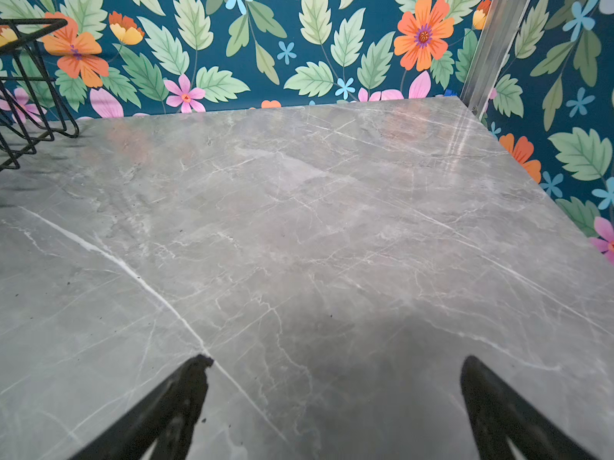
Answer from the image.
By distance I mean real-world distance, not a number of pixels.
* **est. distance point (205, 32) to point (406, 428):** 467mm
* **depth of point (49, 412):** 170mm
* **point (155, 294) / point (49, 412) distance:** 76mm
